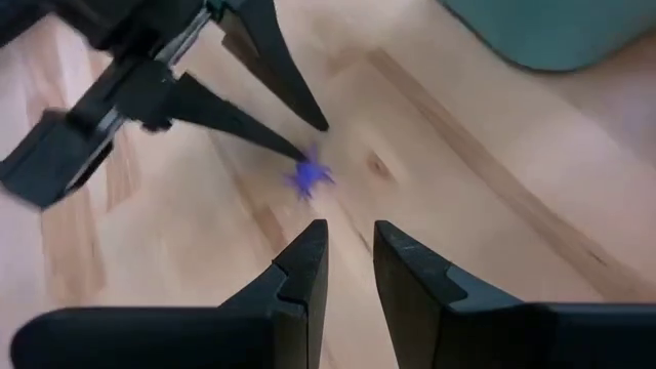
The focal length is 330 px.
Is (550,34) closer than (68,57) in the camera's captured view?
Yes

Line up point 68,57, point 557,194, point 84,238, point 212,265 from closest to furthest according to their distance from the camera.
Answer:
point 557,194 < point 212,265 < point 84,238 < point 68,57

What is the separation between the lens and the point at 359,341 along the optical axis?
0.486 ft

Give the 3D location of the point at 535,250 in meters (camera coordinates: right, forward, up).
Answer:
(0.090, 0.141, -0.029)

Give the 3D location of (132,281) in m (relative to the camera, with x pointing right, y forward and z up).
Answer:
(-0.114, 0.195, -0.058)

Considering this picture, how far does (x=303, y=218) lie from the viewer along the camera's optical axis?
7.01 inches

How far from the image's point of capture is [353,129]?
0.190m

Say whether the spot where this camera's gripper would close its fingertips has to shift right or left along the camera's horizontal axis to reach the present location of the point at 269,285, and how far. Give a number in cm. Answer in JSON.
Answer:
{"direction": "left", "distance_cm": 2.1}

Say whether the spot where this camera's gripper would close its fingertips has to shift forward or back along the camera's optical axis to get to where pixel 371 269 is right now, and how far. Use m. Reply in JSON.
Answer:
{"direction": "forward", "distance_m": 0.049}

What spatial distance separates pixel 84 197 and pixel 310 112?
0.180m

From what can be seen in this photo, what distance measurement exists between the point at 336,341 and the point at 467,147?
0.370ft

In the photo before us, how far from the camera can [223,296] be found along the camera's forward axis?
175 millimetres

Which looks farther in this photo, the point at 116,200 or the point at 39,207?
the point at 116,200

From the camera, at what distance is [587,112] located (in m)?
0.156

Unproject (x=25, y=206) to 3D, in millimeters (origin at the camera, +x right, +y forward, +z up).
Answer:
(-226, 249, -18)

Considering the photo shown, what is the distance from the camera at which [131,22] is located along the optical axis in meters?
0.129

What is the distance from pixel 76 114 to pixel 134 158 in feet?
0.357

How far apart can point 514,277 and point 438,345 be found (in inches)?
3.81

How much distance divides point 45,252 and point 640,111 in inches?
13.78

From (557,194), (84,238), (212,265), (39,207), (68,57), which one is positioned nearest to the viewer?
(39,207)

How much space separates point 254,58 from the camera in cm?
16.4

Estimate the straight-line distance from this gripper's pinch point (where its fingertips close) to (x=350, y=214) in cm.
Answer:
6.2

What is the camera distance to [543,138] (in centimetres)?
15.7

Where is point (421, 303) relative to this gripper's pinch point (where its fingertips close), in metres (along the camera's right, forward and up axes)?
(0.009, -0.040, -0.007)

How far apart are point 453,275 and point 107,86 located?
0.140 m

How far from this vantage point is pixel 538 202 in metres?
0.148
